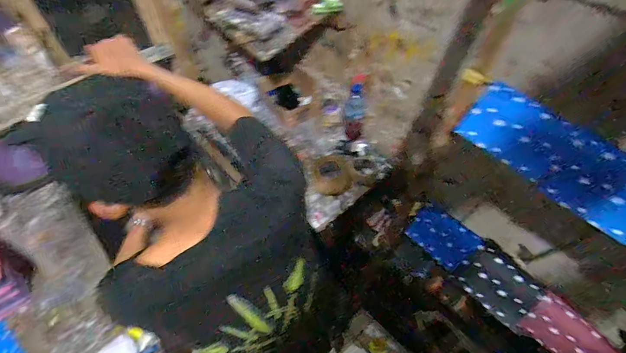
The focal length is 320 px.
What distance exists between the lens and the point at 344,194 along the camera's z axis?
3.473 ft

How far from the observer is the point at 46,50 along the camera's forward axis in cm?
102.7

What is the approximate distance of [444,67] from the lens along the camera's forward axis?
2.681ft

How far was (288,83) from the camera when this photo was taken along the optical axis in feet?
4.192

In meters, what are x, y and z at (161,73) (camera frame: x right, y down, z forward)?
(-0.379, -0.258, 0.809)

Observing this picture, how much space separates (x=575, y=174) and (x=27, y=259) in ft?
4.333

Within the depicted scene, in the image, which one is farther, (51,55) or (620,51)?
(51,55)

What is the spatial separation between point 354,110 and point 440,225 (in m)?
0.551

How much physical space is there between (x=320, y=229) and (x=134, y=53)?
2.239 feet

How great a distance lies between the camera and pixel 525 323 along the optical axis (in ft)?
2.212

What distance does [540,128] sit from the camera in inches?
20.25

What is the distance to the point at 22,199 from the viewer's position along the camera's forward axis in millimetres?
955

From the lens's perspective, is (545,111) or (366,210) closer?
(545,111)

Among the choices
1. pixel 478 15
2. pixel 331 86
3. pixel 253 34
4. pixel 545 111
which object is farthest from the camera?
pixel 331 86

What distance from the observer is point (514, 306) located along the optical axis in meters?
0.681

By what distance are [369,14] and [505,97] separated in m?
0.507

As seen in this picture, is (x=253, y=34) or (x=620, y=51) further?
(x=253, y=34)

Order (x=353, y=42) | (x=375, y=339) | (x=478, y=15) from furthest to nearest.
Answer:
1. (x=375, y=339)
2. (x=353, y=42)
3. (x=478, y=15)

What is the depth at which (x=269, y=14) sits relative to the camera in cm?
89.0

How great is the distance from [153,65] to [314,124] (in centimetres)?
64.6

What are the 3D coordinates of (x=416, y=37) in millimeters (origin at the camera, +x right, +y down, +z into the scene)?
(265, -357, 833)

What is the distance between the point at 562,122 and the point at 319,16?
694 millimetres

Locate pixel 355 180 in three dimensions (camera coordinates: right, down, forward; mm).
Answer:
(140, 12, 1066)
